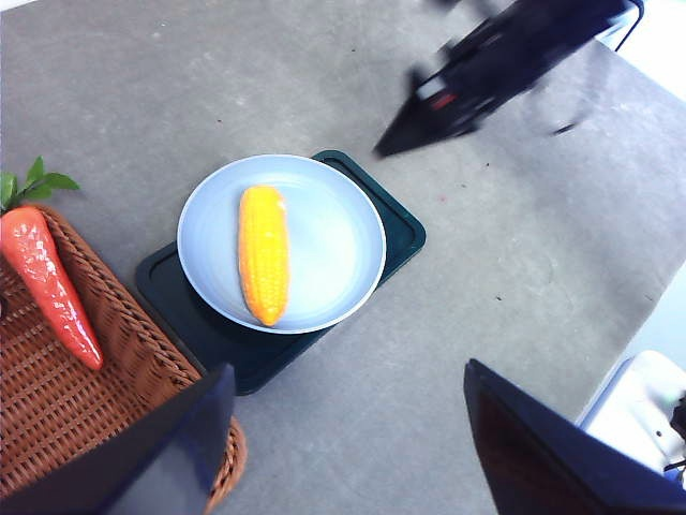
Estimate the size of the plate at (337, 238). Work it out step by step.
Actual size ≈ 20.1 cm
Edge pixels: (177, 244), (385, 244)
Size in the image = 385 - 177 = 208 px
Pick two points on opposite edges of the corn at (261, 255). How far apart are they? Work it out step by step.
Actual size ≈ 4.4 cm
Edge pixels: (239, 255), (287, 255)
Size in the image = 287 - 239 = 48 px
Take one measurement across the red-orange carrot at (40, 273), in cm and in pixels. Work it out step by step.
Actual size ≈ 12.3 cm
Edge pixels: (12, 209), (76, 356)
Size in the image = √((76 - 12)² + (356 - 209)²) = 160 px
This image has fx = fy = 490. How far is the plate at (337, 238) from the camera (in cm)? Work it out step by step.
Distance = focal length × actual size / size in the image = 490 × 20.1 / 208 = 47.4 cm
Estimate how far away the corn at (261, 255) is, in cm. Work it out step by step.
Distance = focal length × actual size / size in the image = 490 × 4.4 / 48 = 44.9 cm
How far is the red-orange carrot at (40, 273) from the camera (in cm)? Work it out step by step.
Distance = focal length × actual size / size in the image = 490 × 12.3 / 160 = 37.7 cm
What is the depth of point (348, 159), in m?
0.57
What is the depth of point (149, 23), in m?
0.63
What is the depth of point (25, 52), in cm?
57.2
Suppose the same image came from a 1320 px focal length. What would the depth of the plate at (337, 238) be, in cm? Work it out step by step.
Distance = focal length × actual size / size in the image = 1320 × 20.1 / 208 = 127.6 cm
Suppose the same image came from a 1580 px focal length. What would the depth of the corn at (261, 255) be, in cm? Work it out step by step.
Distance = focal length × actual size / size in the image = 1580 × 4.4 / 48 = 144.8 cm
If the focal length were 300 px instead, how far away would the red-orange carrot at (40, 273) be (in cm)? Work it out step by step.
Distance = focal length × actual size / size in the image = 300 × 12.3 / 160 = 23.1 cm
